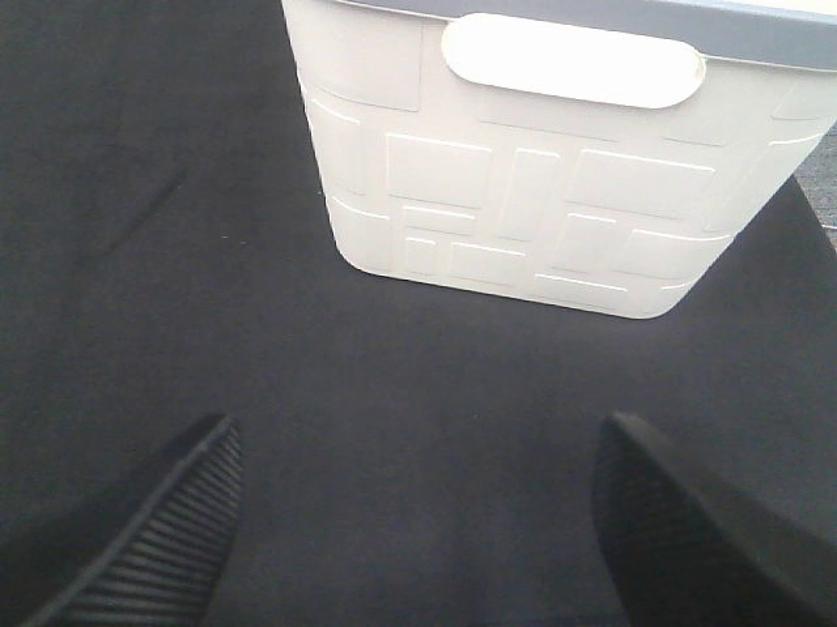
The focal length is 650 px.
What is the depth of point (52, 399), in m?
0.344
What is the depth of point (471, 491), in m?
0.324
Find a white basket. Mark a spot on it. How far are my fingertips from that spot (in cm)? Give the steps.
Where the fingertips would meet: at (419, 460), depth ≈ 12.0 cm
White basket: at (522, 209), depth ≈ 31.3 cm
Ahead = object depth − fingertip depth = 31.3 − 12.0 = 19.3 cm
Right of the fingertips ≈ 4.9 cm
Down from the fingertips ≈ -7.0 cm
Total distance = √(ahead² + right² + down²) = √(19.3² + 4.9² + (-7.0)²) = 21.1 cm
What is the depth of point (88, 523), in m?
0.079
